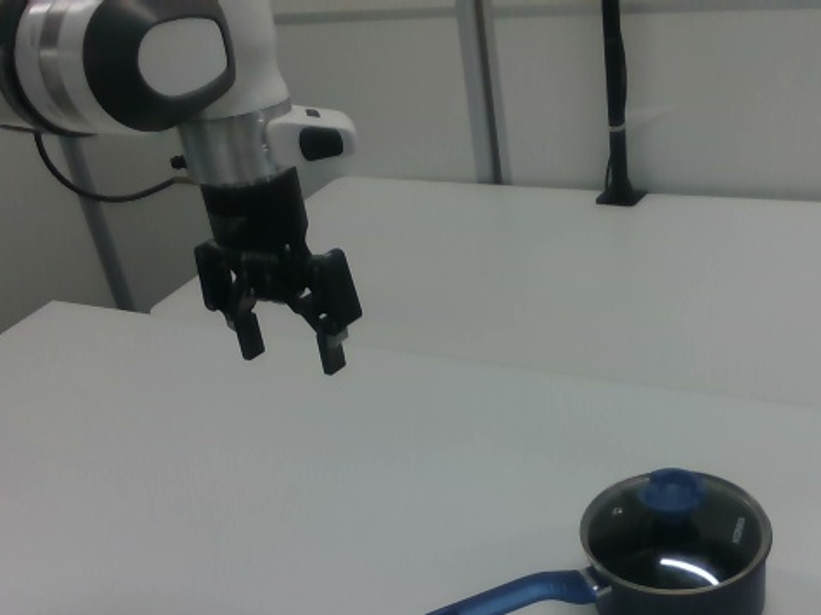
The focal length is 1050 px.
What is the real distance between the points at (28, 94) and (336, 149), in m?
0.215
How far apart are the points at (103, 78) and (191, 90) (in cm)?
5.7
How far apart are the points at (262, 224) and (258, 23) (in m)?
0.144
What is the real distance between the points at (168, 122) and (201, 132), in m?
0.060
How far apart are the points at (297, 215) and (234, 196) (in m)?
0.052
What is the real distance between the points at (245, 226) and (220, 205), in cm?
2.4
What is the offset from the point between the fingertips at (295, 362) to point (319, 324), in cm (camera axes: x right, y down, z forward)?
2.9, -2.7, -5.8
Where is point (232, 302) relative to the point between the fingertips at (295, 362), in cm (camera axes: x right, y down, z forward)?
-4.9, -4.9, -2.1
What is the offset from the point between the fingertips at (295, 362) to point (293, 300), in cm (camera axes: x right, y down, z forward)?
0.9, -4.6, -6.3
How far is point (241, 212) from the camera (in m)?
0.794
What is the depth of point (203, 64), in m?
0.697
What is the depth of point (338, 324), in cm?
82.6
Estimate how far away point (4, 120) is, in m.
0.729
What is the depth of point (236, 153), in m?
0.766
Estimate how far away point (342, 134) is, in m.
0.788
